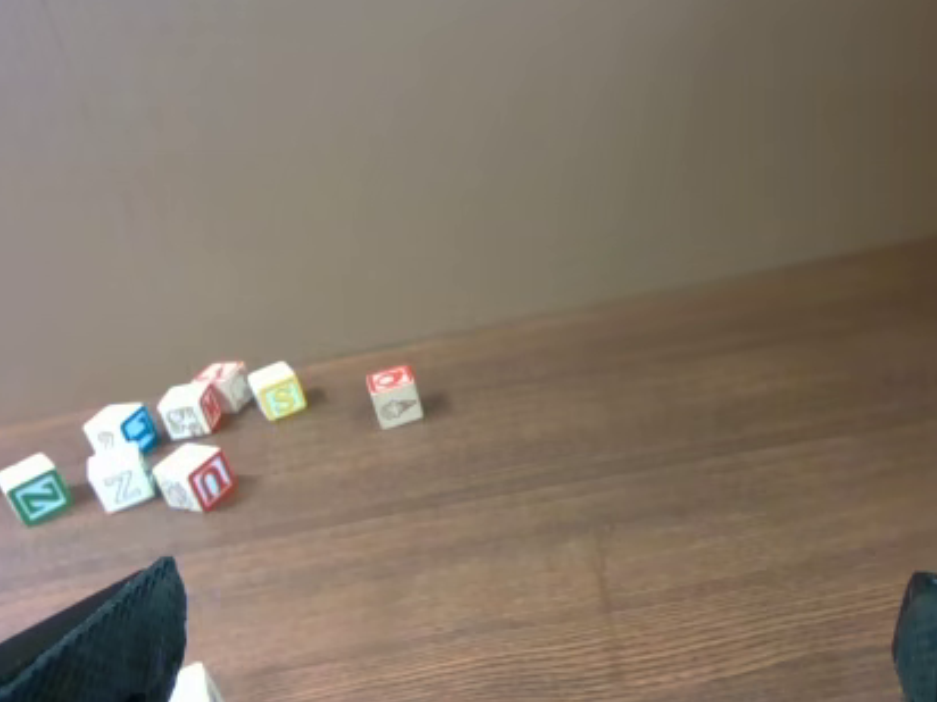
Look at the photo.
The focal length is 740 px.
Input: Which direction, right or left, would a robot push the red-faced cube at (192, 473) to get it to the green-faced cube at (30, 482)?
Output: Left.
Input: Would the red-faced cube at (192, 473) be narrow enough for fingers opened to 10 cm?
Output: Yep.
